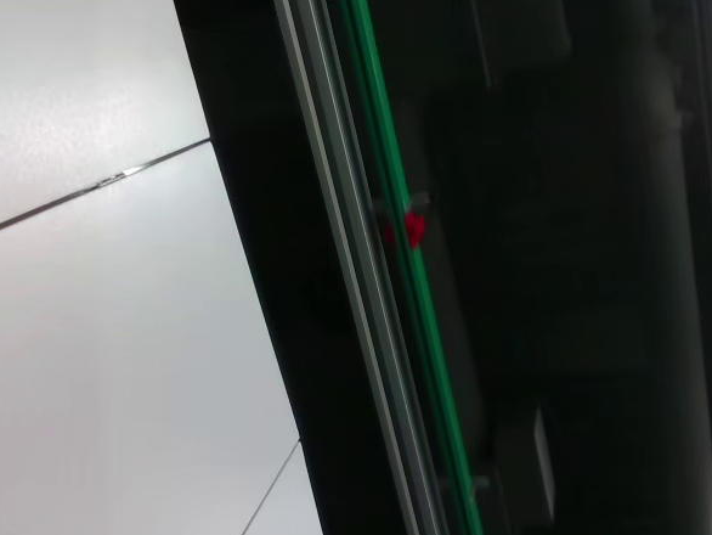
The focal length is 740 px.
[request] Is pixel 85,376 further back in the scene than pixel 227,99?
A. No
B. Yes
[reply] A. No
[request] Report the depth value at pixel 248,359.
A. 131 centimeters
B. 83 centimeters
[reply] B. 83 centimeters
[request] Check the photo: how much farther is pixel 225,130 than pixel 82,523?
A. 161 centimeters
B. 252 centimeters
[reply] A. 161 centimeters
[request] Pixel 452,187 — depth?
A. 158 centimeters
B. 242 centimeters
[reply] B. 242 centimeters
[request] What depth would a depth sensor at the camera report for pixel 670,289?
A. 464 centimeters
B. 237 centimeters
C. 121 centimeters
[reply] B. 237 centimeters
